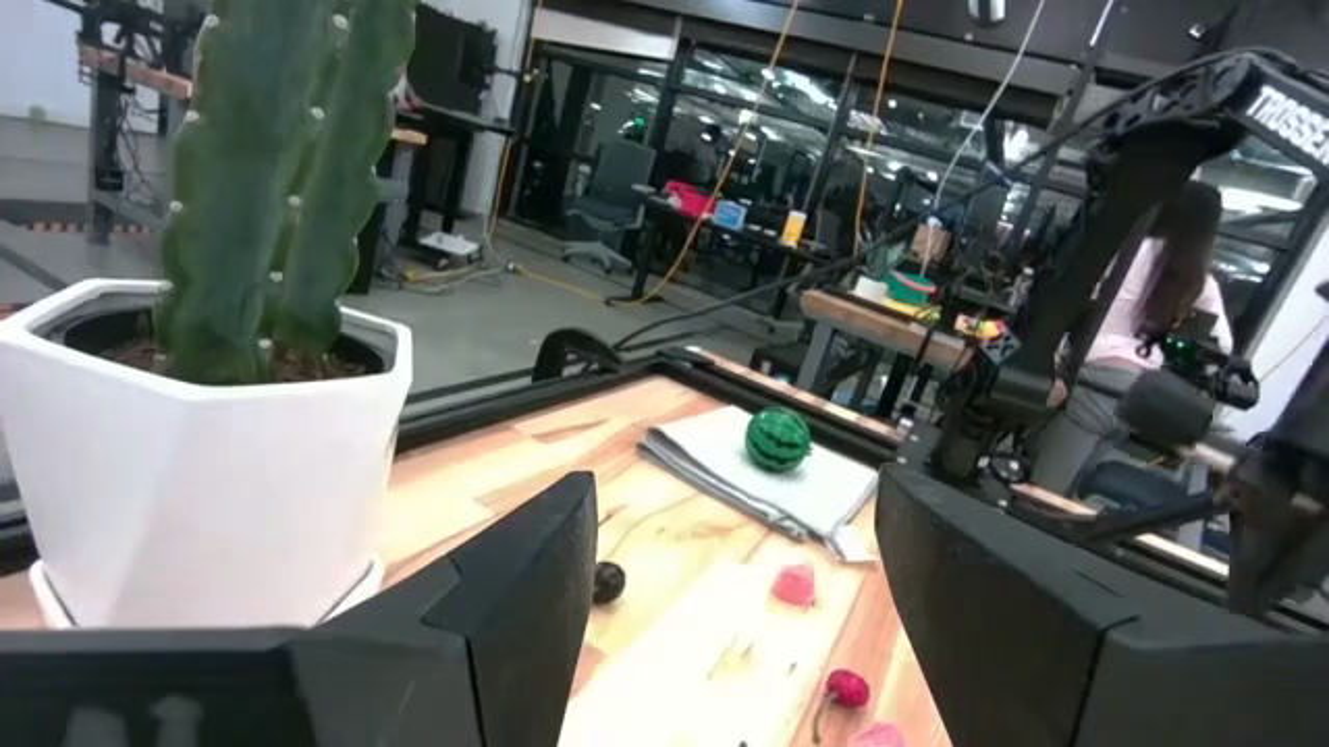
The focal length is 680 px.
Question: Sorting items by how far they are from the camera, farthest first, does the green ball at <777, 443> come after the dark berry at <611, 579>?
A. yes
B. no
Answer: B

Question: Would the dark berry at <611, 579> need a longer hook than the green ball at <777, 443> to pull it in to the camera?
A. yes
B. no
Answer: B

